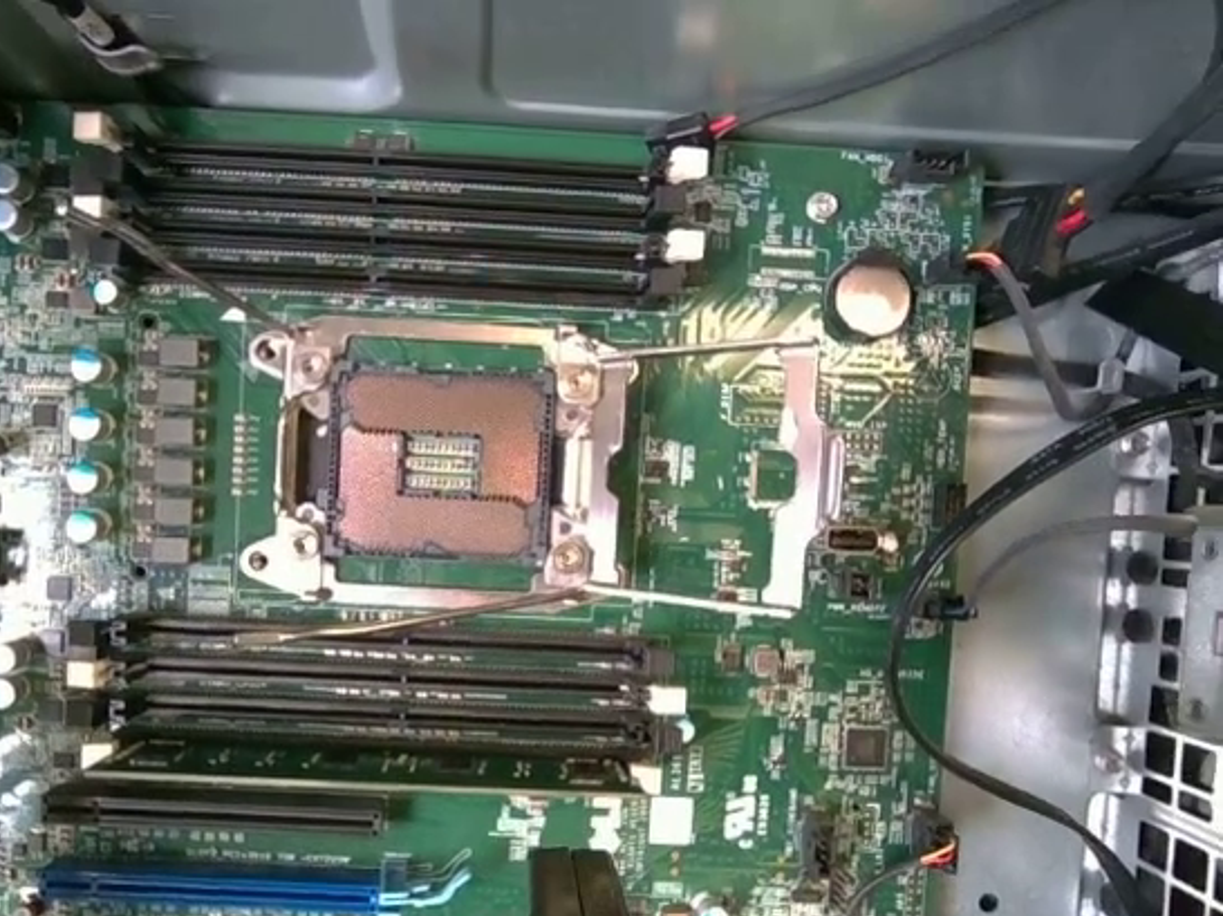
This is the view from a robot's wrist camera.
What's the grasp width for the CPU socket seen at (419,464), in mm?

86 mm

